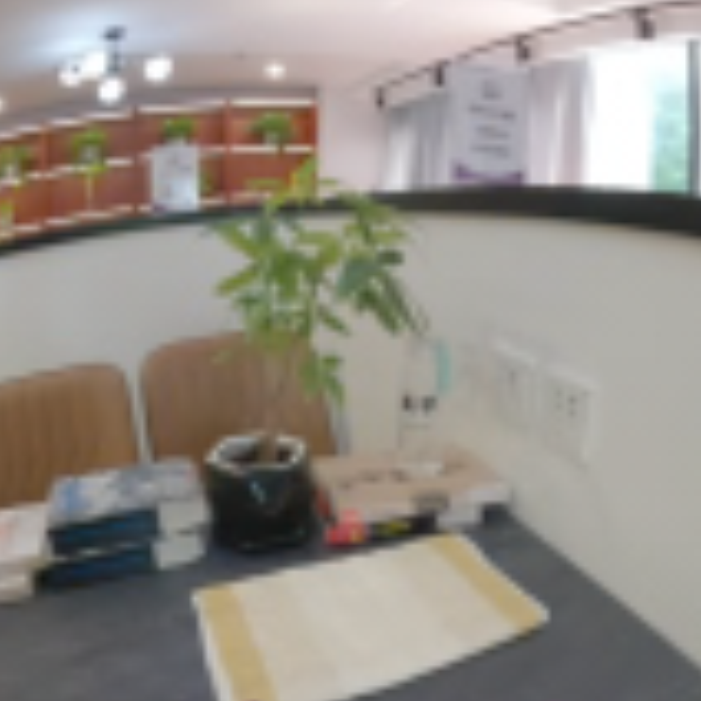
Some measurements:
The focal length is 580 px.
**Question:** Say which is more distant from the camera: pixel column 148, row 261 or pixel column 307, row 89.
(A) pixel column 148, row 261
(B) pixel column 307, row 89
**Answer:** (B) pixel column 307, row 89

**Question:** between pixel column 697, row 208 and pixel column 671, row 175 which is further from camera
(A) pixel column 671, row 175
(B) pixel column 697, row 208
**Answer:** (A) pixel column 671, row 175

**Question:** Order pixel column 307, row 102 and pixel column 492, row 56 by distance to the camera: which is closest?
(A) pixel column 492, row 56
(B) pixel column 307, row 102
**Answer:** (A) pixel column 492, row 56

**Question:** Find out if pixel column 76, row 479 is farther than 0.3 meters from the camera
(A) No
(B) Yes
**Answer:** (B) Yes

